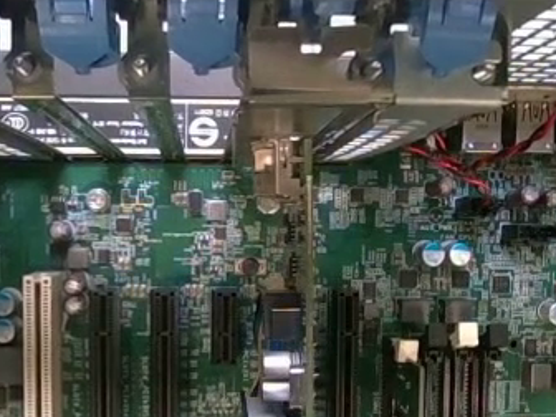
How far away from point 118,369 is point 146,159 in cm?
7.2

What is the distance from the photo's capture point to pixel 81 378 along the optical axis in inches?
8.53

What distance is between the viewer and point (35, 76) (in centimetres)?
11.2

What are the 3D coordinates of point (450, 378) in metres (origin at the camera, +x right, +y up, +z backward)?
(0.060, -0.059, -0.227)

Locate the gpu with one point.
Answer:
[277, 396]

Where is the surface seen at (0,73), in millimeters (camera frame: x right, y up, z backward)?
(-49, 24, -112)

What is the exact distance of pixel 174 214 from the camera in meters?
0.223

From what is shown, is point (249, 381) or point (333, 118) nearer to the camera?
point (333, 118)

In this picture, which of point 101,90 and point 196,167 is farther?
point 196,167

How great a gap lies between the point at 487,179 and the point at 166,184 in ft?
0.366

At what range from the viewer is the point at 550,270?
0.237 meters

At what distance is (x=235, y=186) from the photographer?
0.225 meters

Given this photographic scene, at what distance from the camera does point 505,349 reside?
23.4 centimetres

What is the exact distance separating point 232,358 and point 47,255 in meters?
0.072

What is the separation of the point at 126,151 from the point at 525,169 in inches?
5.41

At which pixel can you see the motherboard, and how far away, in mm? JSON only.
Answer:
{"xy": [492, 297], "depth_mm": 234}

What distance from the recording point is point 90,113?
0.134 meters

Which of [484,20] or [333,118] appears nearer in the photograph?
[484,20]

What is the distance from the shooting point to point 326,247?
0.228 m
